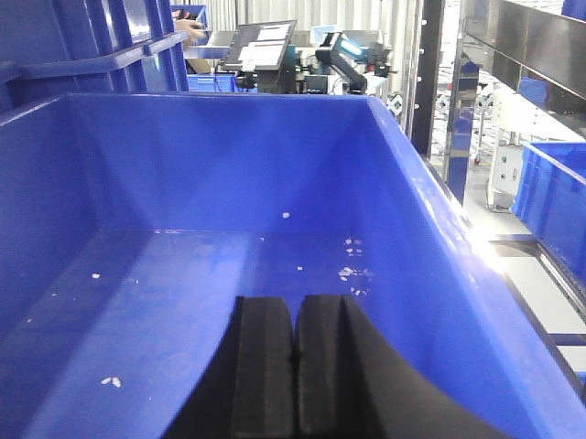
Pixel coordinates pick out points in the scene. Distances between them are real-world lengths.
Judging from the image, how far is point (x=248, y=292) from point (x=391, y=129)? Roughly is fine.
8 inches
Find the distance between point (x=396, y=395) and the camera. Roughly is fine.
3 inches
I need to know which is nearer the camera, point (x=442, y=36) or point (x=391, y=129).
point (x=391, y=129)
From the camera, how far is point (x=368, y=135)? Roughly is fine.
18 inches
dist point (x=92, y=280) to point (x=56, y=333)? Roughly is fine.
3 inches
Looking at this photo, what's the depth of point (x=248, y=292)? Roughly is fine.
18 inches
How far into the scene is point (x=92, y=280), counting from the camera? Roughly is fine.
18 inches
Distance of point (x=442, y=36) relative to point (x=396, y=395)? Roughly is fine.
33 inches
